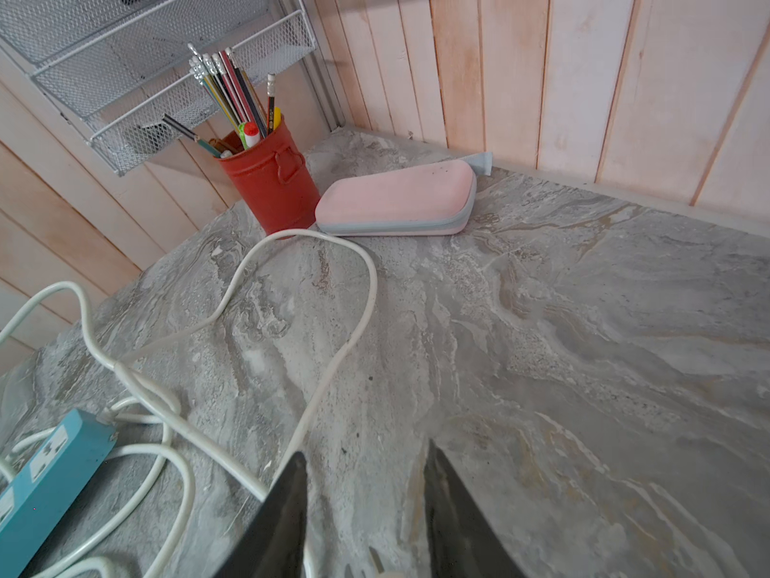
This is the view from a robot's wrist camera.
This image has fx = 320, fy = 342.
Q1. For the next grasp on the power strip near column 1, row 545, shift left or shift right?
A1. left

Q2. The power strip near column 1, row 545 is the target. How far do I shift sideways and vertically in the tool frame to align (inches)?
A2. left 10.7 in; down 7.0 in

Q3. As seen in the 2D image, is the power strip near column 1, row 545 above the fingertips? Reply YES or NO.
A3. NO

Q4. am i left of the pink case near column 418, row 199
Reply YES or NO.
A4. YES

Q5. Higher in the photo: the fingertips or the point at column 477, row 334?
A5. the point at column 477, row 334

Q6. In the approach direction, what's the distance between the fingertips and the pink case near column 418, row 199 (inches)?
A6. 10.0 in

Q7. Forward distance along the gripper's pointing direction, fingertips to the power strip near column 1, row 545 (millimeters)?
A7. 67 mm

